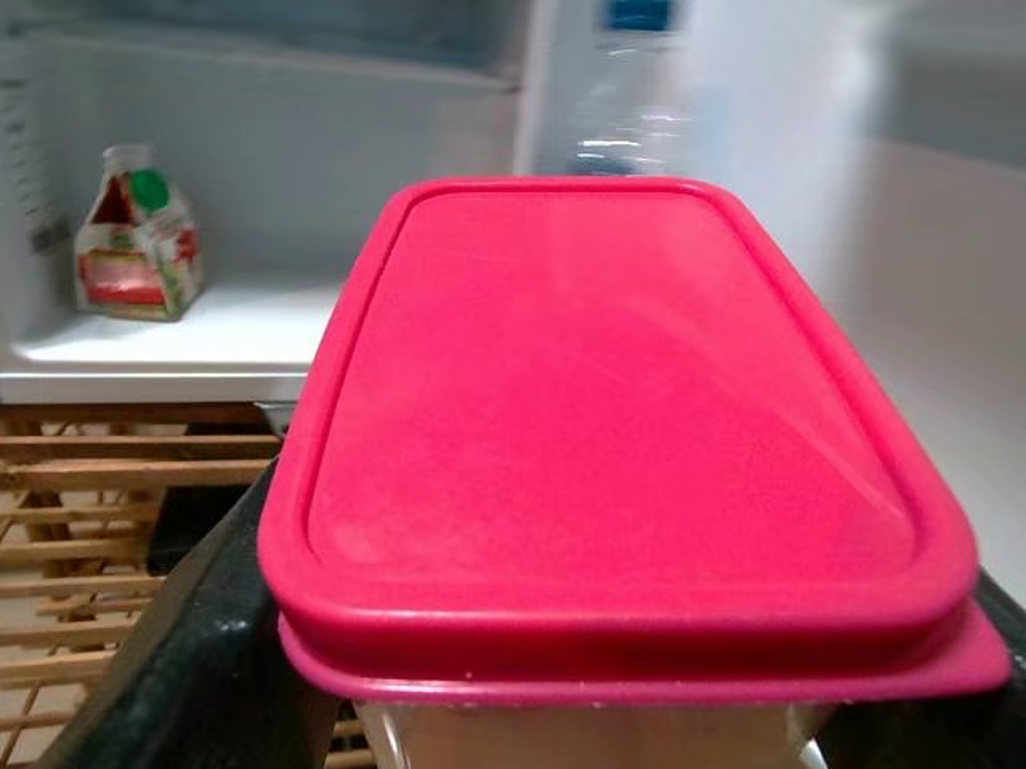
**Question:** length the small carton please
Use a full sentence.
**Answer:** End to end, the small carton spans about 4.9 inches.

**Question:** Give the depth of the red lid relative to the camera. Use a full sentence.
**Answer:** From where the picture was taken, the red lid is about 2.5 inches away.

